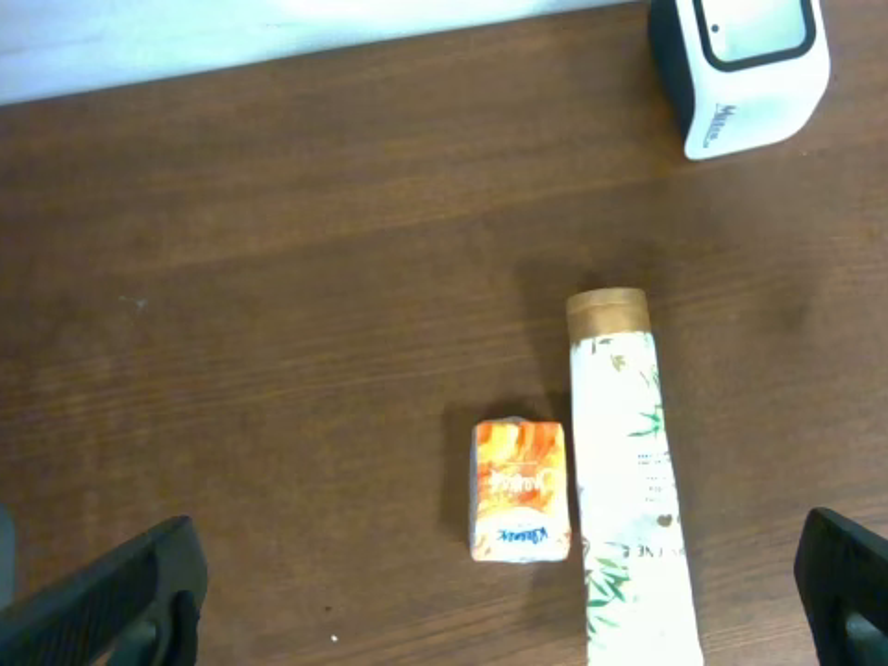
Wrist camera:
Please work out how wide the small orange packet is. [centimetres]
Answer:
I'd say 5 centimeters.
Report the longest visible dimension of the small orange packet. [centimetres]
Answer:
It measures roughly 8 centimeters.
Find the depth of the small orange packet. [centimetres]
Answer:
33 centimeters from the camera.
